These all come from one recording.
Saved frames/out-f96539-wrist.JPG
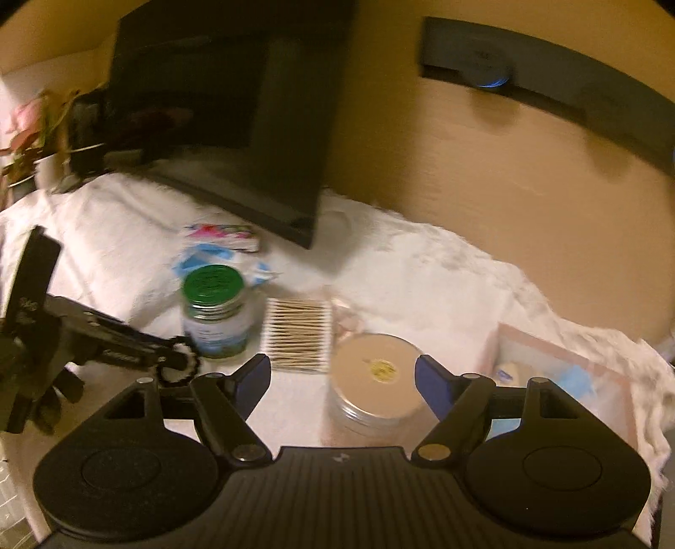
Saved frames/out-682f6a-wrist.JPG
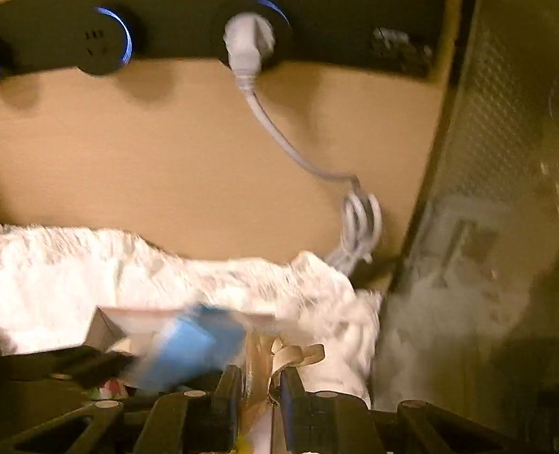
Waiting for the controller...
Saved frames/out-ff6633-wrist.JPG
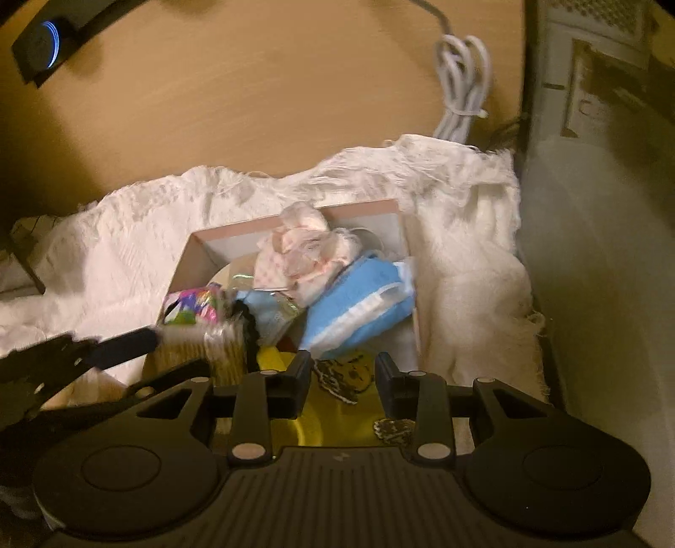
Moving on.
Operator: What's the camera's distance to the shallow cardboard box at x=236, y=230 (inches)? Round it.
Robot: I'd say 10 inches.
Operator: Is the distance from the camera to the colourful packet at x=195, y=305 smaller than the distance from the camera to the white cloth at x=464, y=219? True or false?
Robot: True
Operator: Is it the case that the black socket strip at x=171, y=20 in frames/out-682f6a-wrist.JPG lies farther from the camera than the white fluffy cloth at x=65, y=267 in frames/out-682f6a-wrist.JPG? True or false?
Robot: False
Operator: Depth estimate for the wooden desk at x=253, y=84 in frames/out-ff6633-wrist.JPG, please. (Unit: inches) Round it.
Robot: 9 inches.
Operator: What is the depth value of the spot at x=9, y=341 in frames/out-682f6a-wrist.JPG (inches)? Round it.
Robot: Approximately 16 inches.
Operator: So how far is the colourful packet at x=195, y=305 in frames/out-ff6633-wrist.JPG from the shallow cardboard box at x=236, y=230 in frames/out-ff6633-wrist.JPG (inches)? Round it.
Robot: Just about 4 inches.
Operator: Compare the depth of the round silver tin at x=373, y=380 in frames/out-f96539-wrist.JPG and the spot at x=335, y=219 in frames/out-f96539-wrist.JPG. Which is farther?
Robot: That's the spot at x=335, y=219 in frames/out-f96539-wrist.JPG.
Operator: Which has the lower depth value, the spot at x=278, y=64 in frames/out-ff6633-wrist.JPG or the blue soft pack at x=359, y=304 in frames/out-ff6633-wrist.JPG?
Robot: It looks like the blue soft pack at x=359, y=304 in frames/out-ff6633-wrist.JPG is nearer.
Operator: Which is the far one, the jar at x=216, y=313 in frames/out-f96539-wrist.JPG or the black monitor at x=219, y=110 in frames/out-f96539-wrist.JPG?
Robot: Looks like the black monitor.
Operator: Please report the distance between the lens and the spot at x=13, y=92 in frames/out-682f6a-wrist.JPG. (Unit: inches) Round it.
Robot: Close to 13 inches.
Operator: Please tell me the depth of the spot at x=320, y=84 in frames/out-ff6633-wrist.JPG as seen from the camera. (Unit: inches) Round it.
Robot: It's roughly 9 inches from the lens.
